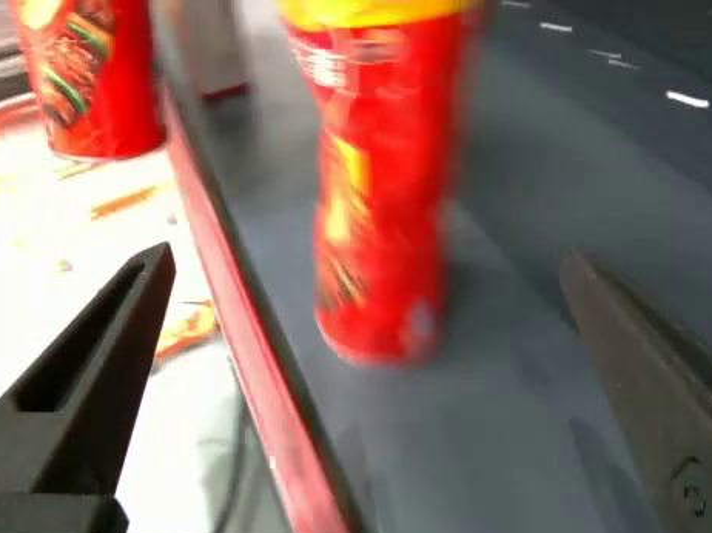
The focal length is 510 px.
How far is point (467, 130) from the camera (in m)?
0.384
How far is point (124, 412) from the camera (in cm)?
9.2
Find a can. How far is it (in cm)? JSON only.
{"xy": [85, 37], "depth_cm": 24.5}
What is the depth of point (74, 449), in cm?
7.4
